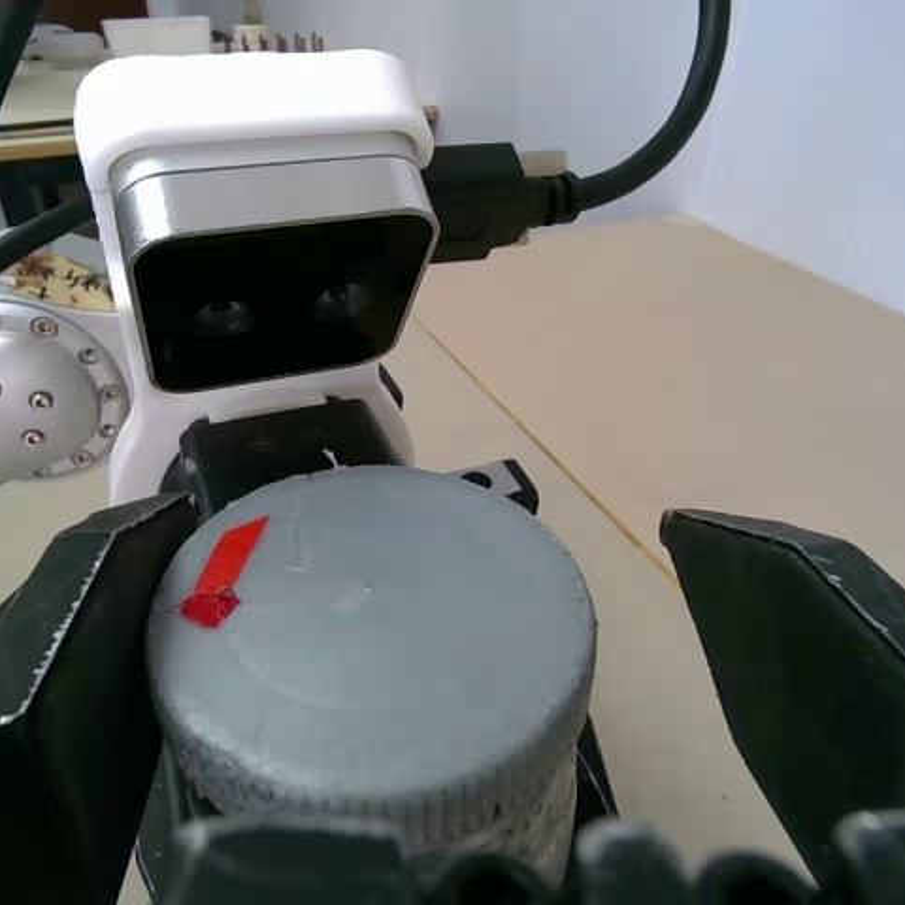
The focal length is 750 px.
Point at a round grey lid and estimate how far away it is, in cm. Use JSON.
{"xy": [393, 668], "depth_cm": 7.4}
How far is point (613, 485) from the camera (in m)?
0.44
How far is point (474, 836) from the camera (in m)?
0.07
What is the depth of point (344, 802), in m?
0.06
